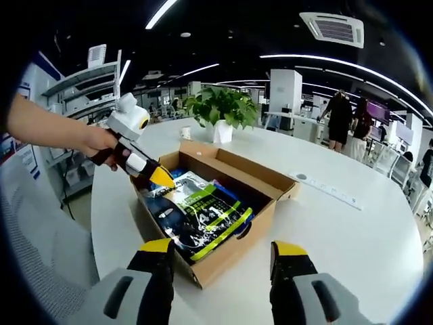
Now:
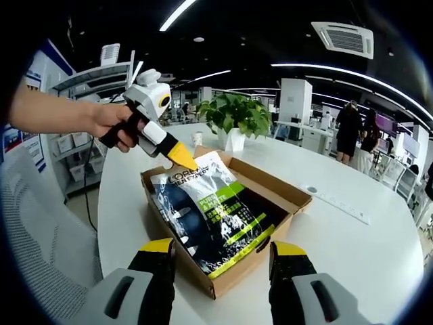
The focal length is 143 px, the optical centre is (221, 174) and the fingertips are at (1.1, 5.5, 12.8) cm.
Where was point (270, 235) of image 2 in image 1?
[251, 220]
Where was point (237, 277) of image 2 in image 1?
[221, 265]
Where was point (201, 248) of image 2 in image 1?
[182, 236]
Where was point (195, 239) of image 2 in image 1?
[177, 229]
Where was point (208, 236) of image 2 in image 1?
[188, 226]
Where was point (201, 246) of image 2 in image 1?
[183, 234]
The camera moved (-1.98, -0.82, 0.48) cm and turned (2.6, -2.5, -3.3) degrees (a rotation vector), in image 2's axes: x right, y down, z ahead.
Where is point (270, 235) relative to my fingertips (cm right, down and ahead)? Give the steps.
Match in image 1: (251, 220)
Lens distortion: too large to triangulate
Estimated depth ≈ 15.7 cm
Right of the camera ≈ 6.1 cm
Down from the camera ≈ 7.5 cm
Offset = (right, down, depth) - fingertips = (6.1, 7.5, 15.7) - (1.1, 5.5, 12.8) = (5.0, 2.0, 2.9) cm
Would the fingertips close on that exact spot? no
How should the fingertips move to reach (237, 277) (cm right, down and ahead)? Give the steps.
Match in image 1: (221, 265)
Lens distortion: too large to triangulate
Estimated depth ≈ 14.4 cm
Right of the camera ≈ 2.0 cm
Down from the camera ≈ 13.0 cm
Offset = (right, down, depth) - fingertips = (2.0, 13.0, 14.4) - (1.1, 5.5, 12.8) = (0.9, 7.5, 1.6) cm
Would the fingertips close on that exact spot? no
